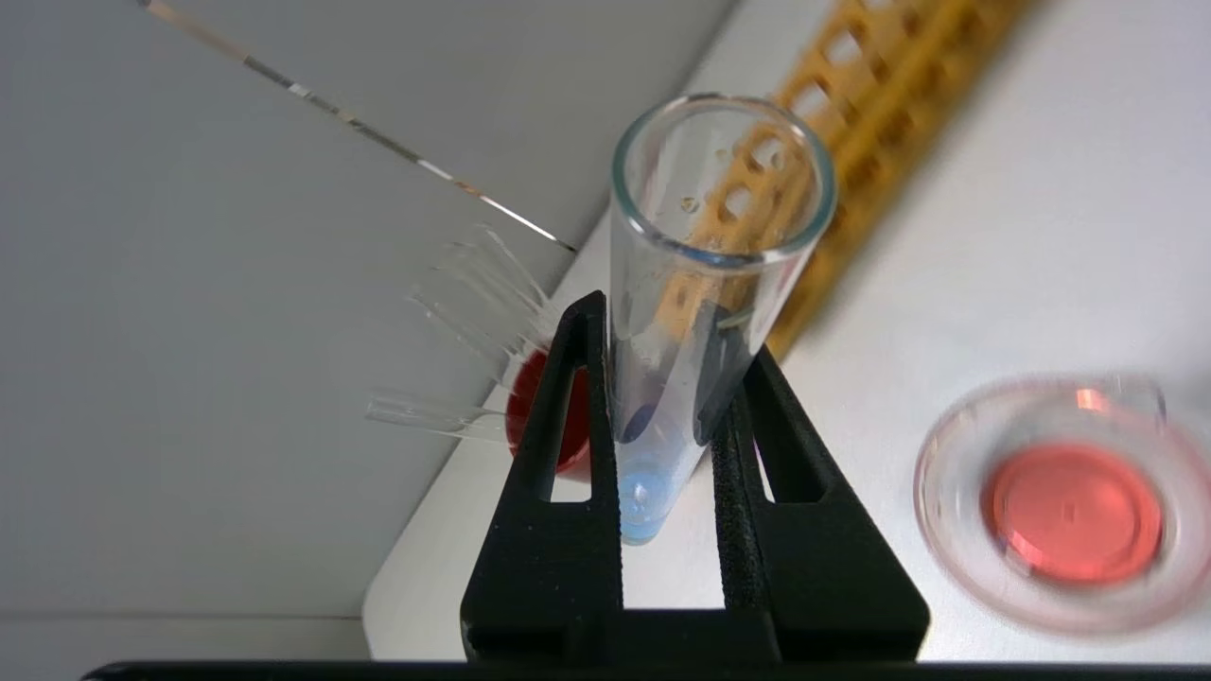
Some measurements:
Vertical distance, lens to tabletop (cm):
31.7
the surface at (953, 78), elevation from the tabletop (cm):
1.9
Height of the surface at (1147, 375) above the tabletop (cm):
0.0
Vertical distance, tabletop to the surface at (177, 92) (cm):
29.3
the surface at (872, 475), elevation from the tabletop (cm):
0.0
